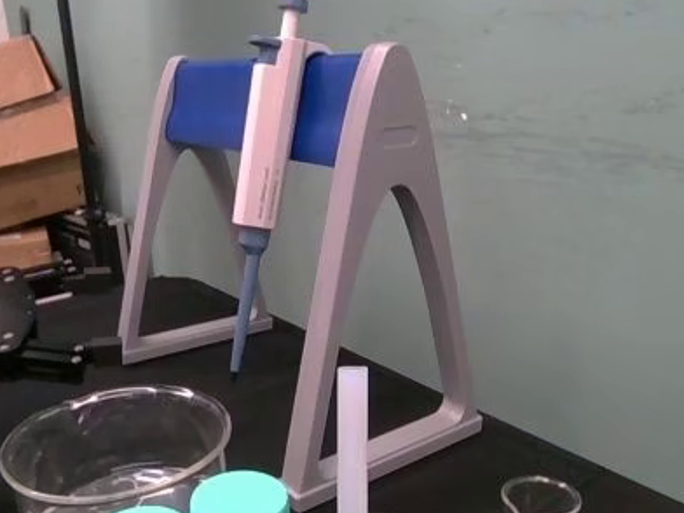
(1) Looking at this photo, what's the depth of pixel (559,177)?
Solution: approximately 754 millimetres
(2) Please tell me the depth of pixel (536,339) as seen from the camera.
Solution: approximately 820 millimetres
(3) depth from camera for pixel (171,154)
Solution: approximately 614 millimetres
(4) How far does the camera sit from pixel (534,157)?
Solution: approximately 773 millimetres
